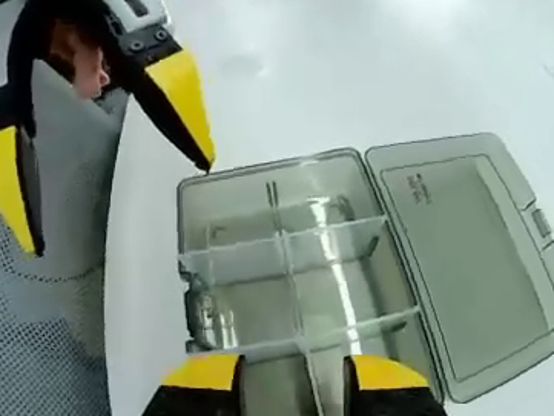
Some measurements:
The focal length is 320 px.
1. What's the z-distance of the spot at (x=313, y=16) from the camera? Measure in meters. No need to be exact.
0.40 m.
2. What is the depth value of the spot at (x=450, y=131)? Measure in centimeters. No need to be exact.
26 cm.
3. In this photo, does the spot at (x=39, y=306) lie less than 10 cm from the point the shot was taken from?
No.
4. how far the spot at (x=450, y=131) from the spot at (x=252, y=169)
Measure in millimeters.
193 mm.
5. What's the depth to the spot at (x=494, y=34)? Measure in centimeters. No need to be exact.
38 cm.
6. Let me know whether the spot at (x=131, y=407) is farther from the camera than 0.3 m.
No.
